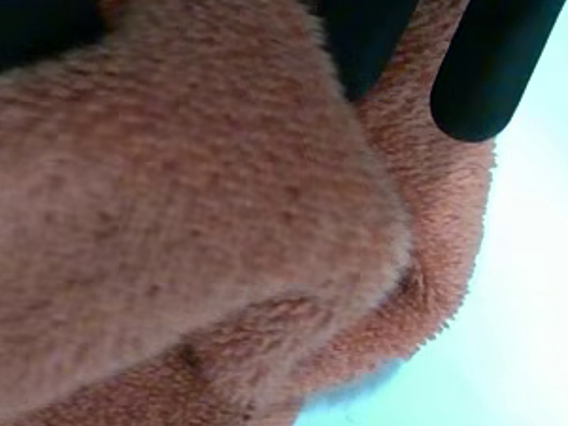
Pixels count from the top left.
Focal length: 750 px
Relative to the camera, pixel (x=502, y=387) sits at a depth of 8in.
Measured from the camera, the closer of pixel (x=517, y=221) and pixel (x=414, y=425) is pixel (x=414, y=425).
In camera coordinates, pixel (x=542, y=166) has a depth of 10in.
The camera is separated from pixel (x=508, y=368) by 8in.
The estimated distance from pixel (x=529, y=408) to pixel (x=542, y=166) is 4in.
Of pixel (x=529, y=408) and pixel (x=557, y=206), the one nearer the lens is pixel (x=529, y=408).
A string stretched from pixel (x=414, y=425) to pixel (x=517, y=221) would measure 3in.
